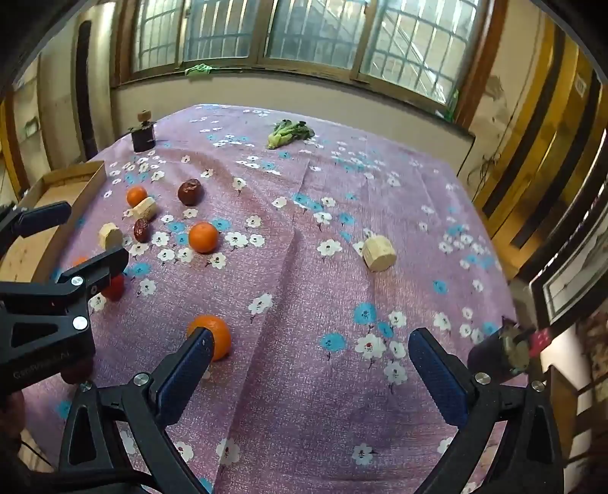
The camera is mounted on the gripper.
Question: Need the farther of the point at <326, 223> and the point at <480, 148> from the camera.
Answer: point at <480, 148>

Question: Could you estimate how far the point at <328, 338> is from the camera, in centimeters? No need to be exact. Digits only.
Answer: 20

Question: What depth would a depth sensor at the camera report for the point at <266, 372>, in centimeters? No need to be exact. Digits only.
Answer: 17

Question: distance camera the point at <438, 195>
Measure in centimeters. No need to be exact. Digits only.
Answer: 44

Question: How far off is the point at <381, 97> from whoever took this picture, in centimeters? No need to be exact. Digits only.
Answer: 100

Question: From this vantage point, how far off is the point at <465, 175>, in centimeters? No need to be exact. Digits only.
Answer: 117

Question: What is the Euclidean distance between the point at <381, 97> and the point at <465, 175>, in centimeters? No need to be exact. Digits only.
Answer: 71

